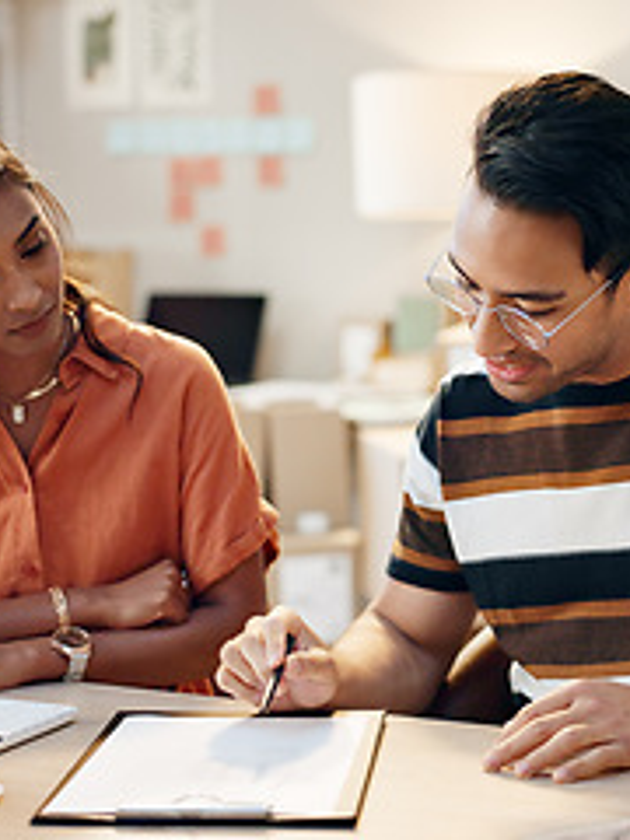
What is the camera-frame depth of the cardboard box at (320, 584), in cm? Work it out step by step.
Opposite edges: (326, 532), (326, 641)
Real size across the view ≈ 24.8 cm
Size in pixels = 641 - 532 = 109 px
Focal length ≈ 1840 px
Distance = focal length × real size / size in pixels = 1840 × 24.8 / 109 = 418.6 cm
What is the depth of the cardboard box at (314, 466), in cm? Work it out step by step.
Opposite edges: (291, 403), (291, 530)
Real size across the view ≈ 28.8 cm
Size in pixels = 530 - 403 = 127 px
Distance = focal length × real size / size in pixels = 1840 × 28.8 / 127 = 417.3 cm
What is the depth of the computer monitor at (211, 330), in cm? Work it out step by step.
Opposite edges: (143, 319), (264, 319)
Real size across the view ≈ 31.1 cm
Size in pixels = 264 - 143 = 121 px
Distance = focal length × real size / size in pixels = 1840 × 31.1 / 121 = 472.9 cm
